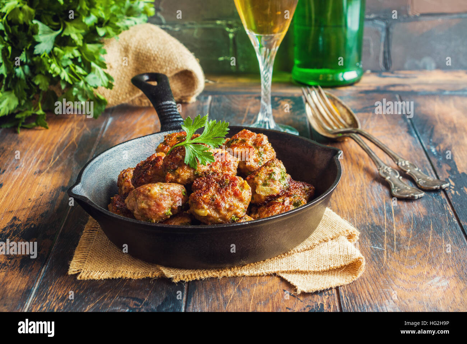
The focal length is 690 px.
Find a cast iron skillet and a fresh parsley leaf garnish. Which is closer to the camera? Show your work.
Cast iron skillet: pixel (204, 236), depth: about 45.6 cm
Fresh parsley leaf garnish: pixel (205, 138), depth: about 51.7 cm
Depths: 45.6 < 51.7
Closer: cast iron skillet
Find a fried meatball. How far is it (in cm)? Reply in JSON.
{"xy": [219, 198], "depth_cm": 47.7}
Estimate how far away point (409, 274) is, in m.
0.497
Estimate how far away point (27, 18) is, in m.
0.702
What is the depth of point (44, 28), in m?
0.702
